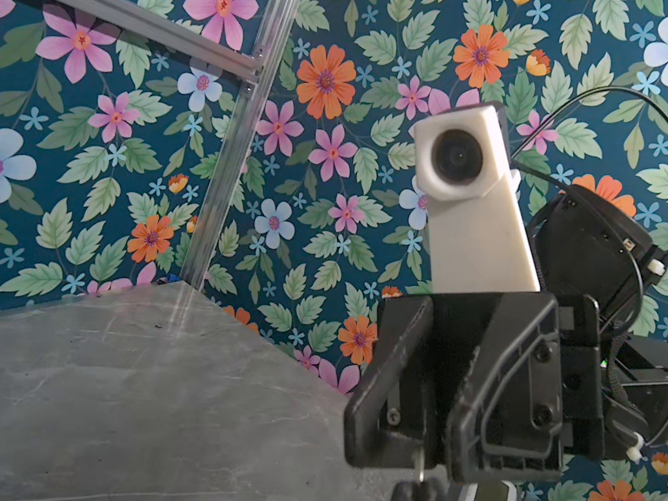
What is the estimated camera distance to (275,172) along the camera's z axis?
866mm

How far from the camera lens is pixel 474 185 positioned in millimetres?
179

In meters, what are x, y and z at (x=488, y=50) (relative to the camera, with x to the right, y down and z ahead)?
(0.245, -0.296, 0.652)

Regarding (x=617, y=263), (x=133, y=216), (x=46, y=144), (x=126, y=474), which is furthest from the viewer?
(x=133, y=216)

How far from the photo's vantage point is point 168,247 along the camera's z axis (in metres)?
0.89

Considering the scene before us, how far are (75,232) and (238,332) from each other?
276mm

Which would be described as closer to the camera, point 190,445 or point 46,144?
point 190,445

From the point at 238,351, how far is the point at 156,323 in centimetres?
12.9

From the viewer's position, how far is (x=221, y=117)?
2.778 feet

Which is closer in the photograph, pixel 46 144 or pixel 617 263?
pixel 617 263

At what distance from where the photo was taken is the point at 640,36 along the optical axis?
0.55 metres

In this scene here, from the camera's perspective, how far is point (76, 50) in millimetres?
618

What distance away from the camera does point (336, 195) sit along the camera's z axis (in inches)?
31.84

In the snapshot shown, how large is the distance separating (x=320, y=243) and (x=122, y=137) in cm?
33.5

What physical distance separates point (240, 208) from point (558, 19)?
648 millimetres

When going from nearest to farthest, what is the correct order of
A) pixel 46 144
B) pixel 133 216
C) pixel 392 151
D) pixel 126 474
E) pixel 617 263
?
pixel 617 263, pixel 126 474, pixel 46 144, pixel 392 151, pixel 133 216

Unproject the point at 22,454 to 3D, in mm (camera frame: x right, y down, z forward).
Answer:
(-296, 189, 493)

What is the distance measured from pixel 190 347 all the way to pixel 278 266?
0.22 m

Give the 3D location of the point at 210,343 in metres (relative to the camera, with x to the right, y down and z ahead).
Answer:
(-0.191, 0.142, 0.760)

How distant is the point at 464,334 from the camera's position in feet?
0.60

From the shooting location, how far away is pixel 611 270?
0.725 feet

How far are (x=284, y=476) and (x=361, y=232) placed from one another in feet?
1.28

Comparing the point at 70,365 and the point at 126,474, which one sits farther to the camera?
the point at 70,365
